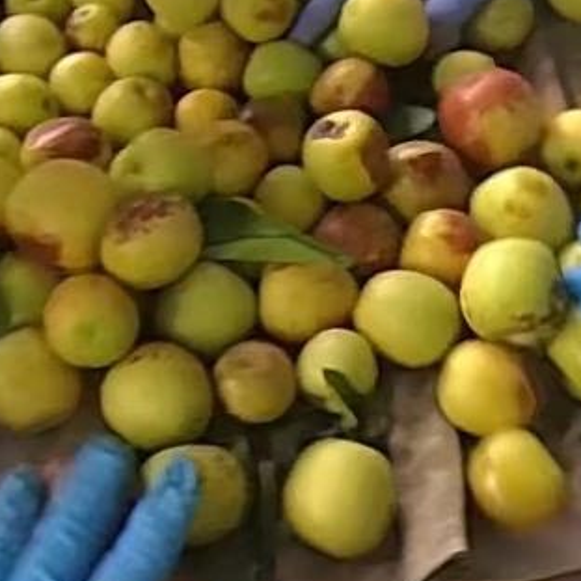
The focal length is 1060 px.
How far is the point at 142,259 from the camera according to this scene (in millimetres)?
386

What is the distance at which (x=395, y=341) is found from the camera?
40.4 centimetres

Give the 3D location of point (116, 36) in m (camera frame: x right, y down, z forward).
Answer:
(-0.084, -0.123, 0.509)

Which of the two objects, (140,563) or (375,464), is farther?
(375,464)

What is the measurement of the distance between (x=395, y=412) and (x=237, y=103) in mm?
172

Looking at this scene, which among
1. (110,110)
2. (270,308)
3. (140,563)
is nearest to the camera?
(140,563)

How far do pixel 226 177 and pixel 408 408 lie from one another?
4.93 inches

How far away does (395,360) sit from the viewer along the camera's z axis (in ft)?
1.328

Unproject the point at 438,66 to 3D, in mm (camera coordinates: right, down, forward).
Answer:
(70, -107, 499)

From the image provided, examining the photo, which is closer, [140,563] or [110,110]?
[140,563]

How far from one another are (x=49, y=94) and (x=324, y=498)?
0.806 ft

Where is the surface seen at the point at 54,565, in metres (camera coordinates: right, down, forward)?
(-0.071, 0.083, 0.322)

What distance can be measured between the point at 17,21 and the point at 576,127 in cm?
26.7

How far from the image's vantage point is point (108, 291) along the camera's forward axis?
39.1 cm

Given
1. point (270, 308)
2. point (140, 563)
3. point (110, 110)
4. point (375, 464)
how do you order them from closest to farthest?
point (140, 563) → point (375, 464) → point (270, 308) → point (110, 110)

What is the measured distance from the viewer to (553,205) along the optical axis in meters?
0.428

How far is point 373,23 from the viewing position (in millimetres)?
478

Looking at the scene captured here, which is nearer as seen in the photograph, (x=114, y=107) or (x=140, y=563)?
(x=140, y=563)

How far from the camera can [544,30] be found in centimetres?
53.7

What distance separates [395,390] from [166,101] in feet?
0.577

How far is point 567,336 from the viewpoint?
1.298 feet

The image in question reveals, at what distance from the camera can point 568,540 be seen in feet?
1.224

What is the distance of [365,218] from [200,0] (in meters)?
0.143
